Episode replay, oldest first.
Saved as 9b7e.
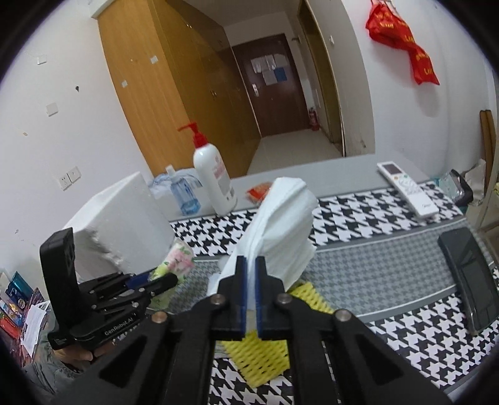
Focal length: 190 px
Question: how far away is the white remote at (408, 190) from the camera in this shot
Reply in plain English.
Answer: Somewhere near 25.0 cm.

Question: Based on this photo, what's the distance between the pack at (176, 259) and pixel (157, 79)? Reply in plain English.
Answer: Around 149.2 cm.

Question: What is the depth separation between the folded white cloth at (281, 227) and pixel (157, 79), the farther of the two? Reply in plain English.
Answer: 92.2 cm, approximately.

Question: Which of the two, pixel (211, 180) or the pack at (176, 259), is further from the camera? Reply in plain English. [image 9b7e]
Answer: My answer is pixel (211, 180).

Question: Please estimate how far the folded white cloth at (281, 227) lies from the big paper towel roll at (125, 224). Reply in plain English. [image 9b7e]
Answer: Roughly 24.8 cm in a straight line.

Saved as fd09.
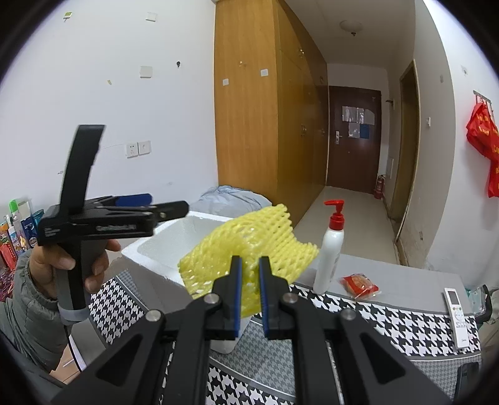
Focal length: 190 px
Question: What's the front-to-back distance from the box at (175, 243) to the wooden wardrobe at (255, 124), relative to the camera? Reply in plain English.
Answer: Just about 102.0 cm.

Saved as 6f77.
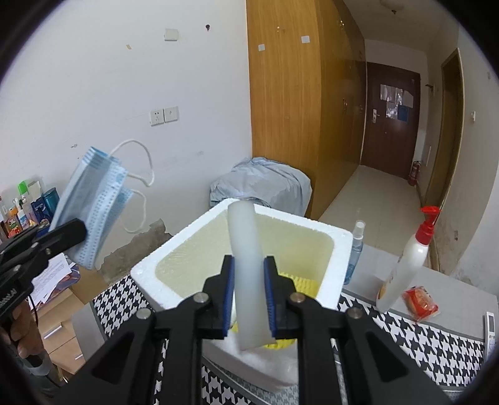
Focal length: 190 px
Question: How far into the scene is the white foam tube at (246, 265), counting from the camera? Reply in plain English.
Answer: Around 11.5 cm.

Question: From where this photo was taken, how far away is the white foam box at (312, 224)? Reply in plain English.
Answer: 21.4 cm or so.

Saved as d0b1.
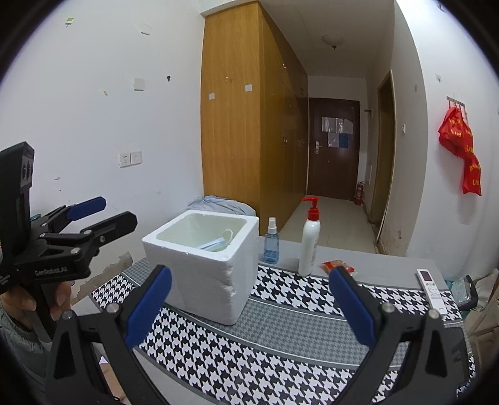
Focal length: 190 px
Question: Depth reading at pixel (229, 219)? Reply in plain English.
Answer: About 41.7 cm.

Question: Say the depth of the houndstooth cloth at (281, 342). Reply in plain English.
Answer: It's about 27.9 cm away.

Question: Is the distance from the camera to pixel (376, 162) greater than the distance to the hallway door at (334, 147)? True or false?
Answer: False.

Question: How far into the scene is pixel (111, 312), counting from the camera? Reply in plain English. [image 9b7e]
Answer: I'd estimate 12.9 cm.

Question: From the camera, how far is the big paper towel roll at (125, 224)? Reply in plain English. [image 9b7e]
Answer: Roughly 25.6 cm.

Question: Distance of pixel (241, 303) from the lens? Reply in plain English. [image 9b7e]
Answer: I'd say 8.2 cm.

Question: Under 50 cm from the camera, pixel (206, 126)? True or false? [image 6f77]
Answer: False.

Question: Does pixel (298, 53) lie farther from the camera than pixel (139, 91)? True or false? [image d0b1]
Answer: True.

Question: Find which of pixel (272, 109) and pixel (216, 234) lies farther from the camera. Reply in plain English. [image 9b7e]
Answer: Pixel (272, 109) lies farther out.

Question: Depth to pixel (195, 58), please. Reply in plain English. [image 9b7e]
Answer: Maybe 137.2 cm.

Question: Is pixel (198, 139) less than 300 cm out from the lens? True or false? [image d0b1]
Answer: True.

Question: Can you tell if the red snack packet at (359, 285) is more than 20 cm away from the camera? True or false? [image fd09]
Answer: True.

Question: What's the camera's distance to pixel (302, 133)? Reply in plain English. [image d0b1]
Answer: Somewhere near 294.3 cm.

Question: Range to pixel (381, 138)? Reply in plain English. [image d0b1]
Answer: 205.5 cm from the camera.

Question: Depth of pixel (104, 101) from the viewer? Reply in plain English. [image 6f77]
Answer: Pixel (104, 101) sits about 60.3 cm away.

